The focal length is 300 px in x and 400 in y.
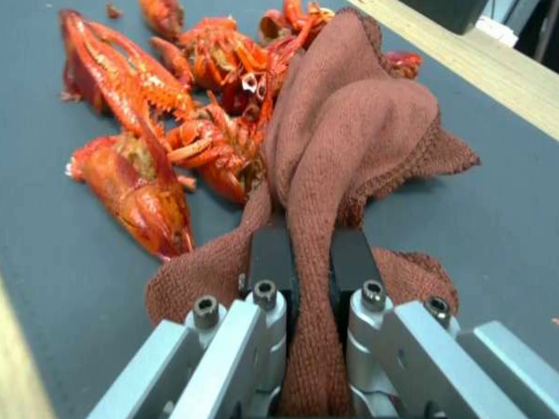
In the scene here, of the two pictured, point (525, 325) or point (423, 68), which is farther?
point (423, 68)

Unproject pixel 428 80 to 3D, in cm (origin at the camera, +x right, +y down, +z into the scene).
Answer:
(15.0, -9.7, 30.3)

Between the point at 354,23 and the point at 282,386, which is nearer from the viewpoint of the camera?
the point at 282,386

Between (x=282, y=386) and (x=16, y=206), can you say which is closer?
(x=282, y=386)

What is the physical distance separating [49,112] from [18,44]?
0.172 feet

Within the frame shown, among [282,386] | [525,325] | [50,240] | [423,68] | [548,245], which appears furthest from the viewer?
[423,68]

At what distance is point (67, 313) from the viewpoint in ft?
0.343

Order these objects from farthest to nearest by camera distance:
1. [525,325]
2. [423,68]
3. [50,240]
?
[423,68]
[525,325]
[50,240]

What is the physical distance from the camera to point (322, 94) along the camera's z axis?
0.473ft

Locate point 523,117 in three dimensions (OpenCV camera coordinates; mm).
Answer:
(256, -72, 317)

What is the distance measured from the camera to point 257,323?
74mm

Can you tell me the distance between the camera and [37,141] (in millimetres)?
138

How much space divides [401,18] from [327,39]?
0.320 m

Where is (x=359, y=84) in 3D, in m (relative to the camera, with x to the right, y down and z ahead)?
(0.037, -0.044, 0.142)

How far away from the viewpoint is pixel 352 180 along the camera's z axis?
136 millimetres

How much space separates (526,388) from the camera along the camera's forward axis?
2.43 inches

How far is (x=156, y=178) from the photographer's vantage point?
0.133 meters

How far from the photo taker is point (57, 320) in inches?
4.05

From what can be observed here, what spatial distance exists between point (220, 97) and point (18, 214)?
0.114 m

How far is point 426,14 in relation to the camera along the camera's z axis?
18.62 inches

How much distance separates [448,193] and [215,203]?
0.152 meters
